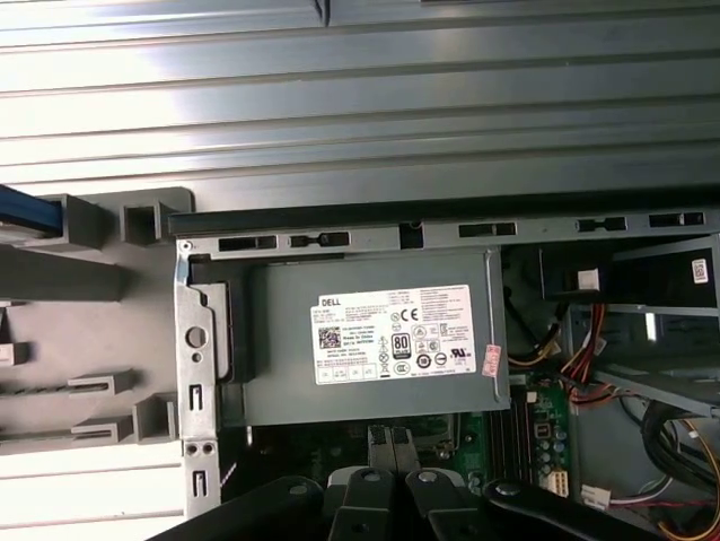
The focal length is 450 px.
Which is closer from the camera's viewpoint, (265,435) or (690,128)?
(265,435)

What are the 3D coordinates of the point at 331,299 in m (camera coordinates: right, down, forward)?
(-0.014, 0.014, 0.215)

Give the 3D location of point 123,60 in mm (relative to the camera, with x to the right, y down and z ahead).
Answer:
(-204, -181, 384)

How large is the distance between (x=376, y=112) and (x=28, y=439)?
1.280 feet

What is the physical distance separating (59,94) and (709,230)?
0.477 metres

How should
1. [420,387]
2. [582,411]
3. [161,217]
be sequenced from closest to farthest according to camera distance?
[420,387]
[161,217]
[582,411]

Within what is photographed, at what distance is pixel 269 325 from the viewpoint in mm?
213

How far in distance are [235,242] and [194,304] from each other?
0.034 metres

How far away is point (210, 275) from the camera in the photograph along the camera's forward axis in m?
0.204

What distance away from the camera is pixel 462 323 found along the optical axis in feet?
0.706

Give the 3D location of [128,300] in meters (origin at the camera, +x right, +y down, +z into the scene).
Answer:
(-0.191, 0.025, 0.364)

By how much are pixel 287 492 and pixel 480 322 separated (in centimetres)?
14.0

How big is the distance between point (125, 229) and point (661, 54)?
0.470 metres

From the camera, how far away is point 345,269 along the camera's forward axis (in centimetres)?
21.6

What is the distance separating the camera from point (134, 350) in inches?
14.25

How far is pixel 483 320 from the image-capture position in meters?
0.215

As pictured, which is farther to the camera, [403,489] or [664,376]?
[664,376]

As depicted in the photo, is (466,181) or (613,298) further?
(466,181)

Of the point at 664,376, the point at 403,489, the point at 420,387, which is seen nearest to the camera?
the point at 403,489

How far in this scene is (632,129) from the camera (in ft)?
1.262

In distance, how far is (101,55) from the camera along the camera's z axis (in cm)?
38.4

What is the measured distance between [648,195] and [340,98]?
0.257m

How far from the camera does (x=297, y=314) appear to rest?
0.214 metres
